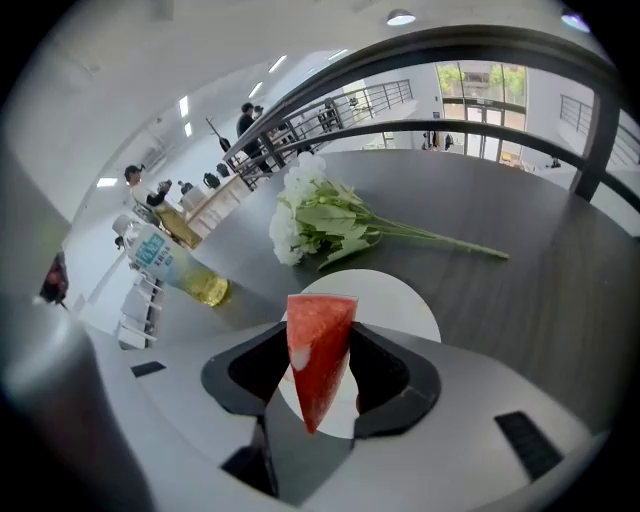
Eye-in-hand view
Question: What depth would a depth sensor at the camera report for the white plate at pixel (406, 306)? Report lengths in cm. Return JSON.
Answer: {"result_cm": 10.9}

Question: How much further from the lens than the surface at (256, 277) is the surface at (384, 154)? Report lengths in cm. Return JSON.
Answer: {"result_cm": 7.0}

Question: Please report the distance between the lens and the surface at (233, 124). Report lengths in cm. Return JSON.
Answer: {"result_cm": 411.5}

Question: Give me the depth of the surface at (220, 235). Report lengths in cm. Return JSON.
Answer: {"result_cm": 42.8}

